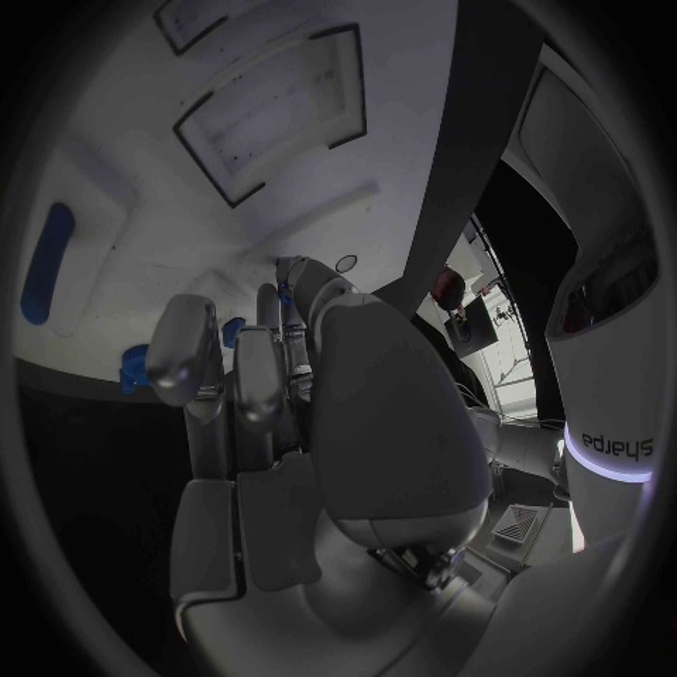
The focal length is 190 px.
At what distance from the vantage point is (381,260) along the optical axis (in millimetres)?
200

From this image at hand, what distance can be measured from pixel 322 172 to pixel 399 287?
235 millimetres

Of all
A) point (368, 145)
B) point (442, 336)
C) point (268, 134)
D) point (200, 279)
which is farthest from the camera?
point (442, 336)

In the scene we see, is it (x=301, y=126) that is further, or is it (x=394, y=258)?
(x=394, y=258)

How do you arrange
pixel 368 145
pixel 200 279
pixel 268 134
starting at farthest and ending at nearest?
pixel 200 279
pixel 368 145
pixel 268 134

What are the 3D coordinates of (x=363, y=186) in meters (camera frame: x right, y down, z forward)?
(0.020, -0.081, 0.112)

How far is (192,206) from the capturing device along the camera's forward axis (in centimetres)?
7.3

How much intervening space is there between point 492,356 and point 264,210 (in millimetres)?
3984

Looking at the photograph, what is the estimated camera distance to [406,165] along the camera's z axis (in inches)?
4.21

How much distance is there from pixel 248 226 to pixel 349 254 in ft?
0.294

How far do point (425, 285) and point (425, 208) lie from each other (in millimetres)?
219

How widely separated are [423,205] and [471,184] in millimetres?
69

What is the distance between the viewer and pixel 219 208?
8.3cm

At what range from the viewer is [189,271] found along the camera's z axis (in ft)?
0.339

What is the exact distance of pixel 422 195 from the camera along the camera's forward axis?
0.448 feet

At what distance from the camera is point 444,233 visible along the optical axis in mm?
209

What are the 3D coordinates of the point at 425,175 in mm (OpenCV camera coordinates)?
(73, -103, 119)

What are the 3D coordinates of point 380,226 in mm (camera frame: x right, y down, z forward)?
(41, -77, 150)

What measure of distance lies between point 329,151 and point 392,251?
131mm

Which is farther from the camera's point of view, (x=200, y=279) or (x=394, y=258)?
(x=394, y=258)

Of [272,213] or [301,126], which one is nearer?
[301,126]

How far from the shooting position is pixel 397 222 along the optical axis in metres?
0.156

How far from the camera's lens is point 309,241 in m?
0.129
